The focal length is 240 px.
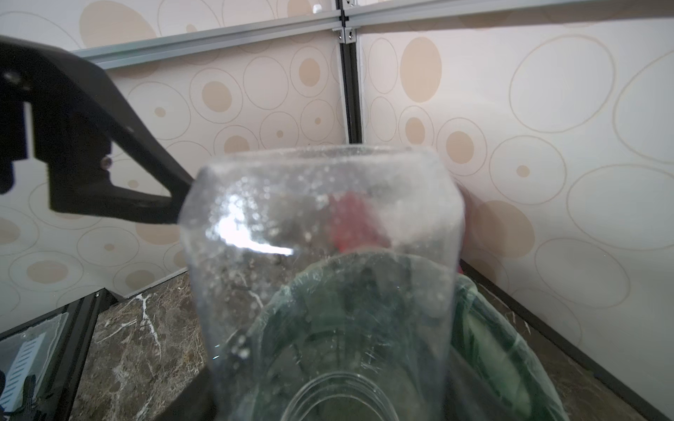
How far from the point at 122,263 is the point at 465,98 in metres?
0.804

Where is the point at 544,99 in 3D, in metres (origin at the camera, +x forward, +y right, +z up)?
(0.309, 0.271, 0.135)

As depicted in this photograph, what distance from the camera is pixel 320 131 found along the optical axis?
666mm

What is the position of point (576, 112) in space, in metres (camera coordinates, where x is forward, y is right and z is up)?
(0.287, 0.291, 0.111)

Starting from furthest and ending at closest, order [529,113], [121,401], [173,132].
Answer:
[173,132] > [121,401] > [529,113]

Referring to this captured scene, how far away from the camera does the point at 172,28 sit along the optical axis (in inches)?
16.68

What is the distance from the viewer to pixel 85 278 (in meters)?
0.539

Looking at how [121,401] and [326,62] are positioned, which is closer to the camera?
[121,401]

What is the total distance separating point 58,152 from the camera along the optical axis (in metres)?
0.105

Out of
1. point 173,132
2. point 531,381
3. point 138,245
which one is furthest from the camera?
point 138,245

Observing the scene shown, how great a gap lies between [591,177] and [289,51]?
574 millimetres

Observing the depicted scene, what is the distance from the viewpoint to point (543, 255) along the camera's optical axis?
0.383 m

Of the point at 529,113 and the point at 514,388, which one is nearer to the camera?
the point at 514,388

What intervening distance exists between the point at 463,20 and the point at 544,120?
7.13 inches

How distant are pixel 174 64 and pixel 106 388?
552 mm

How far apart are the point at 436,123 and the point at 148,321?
0.696m

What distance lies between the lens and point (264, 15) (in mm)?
482

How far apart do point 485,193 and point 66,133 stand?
510 mm

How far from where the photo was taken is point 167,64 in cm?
44.3

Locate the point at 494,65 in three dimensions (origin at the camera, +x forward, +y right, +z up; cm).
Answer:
(34.2, 22.8, 19.6)

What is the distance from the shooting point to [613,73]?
25.0 cm

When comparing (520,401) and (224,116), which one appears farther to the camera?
(224,116)

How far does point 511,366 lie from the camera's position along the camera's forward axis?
159mm
